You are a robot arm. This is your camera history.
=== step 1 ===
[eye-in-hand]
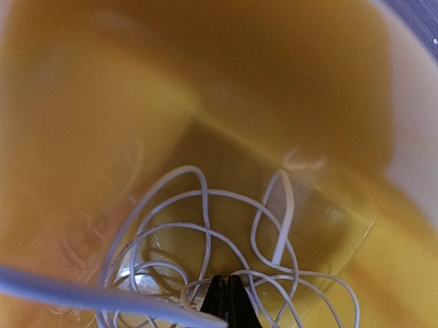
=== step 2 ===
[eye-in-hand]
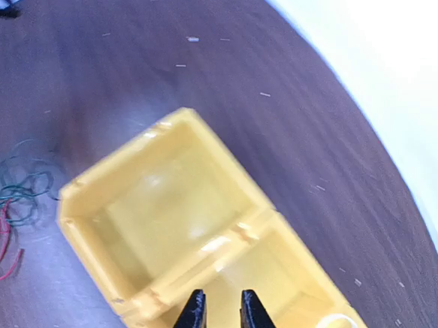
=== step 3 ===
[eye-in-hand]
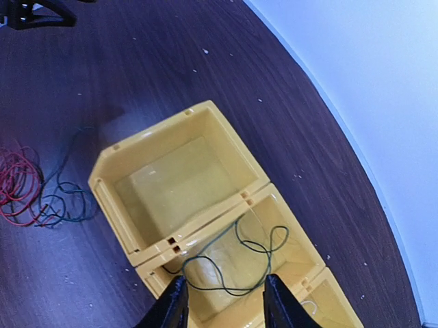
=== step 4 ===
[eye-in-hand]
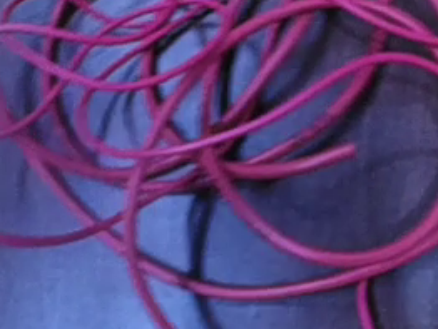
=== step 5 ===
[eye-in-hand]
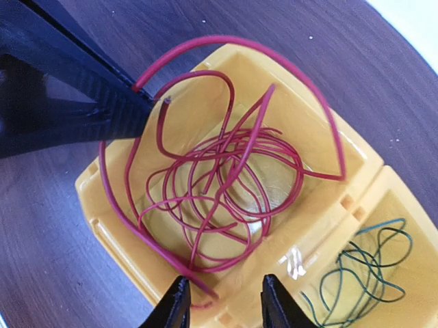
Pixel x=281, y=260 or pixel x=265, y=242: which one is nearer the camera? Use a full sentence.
Between pixel x=265, y=242 and pixel x=281, y=260, the nearer to the camera turns out to be pixel x=281, y=260.
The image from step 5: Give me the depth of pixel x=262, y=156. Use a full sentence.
The distance from the camera to pixel x=262, y=156 comes out to 19.4 centimeters.
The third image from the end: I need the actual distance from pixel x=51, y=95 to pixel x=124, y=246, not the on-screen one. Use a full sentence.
The actual distance between pixel x=51, y=95 and pixel x=124, y=246 is close to 28.8 centimeters.
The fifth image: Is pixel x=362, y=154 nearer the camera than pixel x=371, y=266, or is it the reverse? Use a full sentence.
Of pixel x=362, y=154 and pixel x=371, y=266, nearest the camera position is pixel x=362, y=154.
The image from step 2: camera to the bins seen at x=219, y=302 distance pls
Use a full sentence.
The bins seen at x=219, y=302 lie at roughly 24.5 centimeters from the camera.
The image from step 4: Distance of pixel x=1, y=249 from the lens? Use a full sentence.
The z-distance from the camera to pixel x=1, y=249 is 15.3 centimeters.
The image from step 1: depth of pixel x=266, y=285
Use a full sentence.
From where the picture was taken, pixel x=266, y=285 is about 9.3 centimeters away.
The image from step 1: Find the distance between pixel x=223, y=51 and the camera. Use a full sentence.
Seen from the camera, pixel x=223, y=51 lies at a depth of 8.5 centimeters.
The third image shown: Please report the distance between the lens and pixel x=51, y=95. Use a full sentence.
The estimated depth of pixel x=51, y=95 from the camera is 31.1 centimeters.
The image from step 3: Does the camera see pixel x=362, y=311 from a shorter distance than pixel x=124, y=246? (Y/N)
N.
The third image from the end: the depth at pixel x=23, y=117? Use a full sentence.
Seen from the camera, pixel x=23, y=117 lies at a depth of 28.8 centimeters.
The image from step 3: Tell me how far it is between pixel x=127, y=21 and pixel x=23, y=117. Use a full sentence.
From pixel x=127, y=21 to pixel x=23, y=117 it is 27.7 centimeters.
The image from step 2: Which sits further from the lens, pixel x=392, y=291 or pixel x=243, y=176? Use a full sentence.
Ranking pixel x=243, y=176 and pixel x=392, y=291 by depth, the farther comes out as pixel x=392, y=291.
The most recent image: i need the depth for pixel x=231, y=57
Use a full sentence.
Seen from the camera, pixel x=231, y=57 lies at a depth of 13.5 centimeters.
